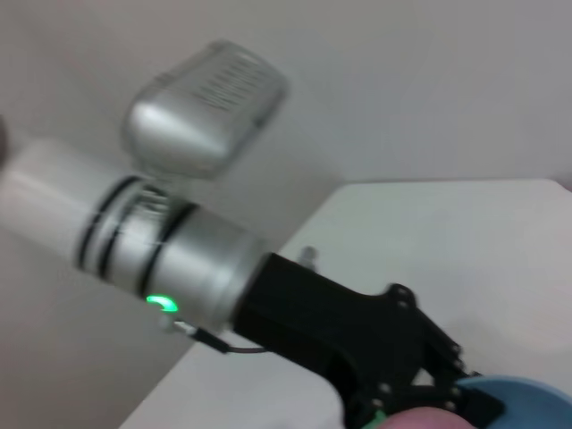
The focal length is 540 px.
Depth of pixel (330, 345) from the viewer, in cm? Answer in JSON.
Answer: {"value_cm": 27.1}
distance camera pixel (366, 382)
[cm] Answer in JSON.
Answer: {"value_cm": 26.3}
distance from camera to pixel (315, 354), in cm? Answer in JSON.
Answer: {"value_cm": 27.7}
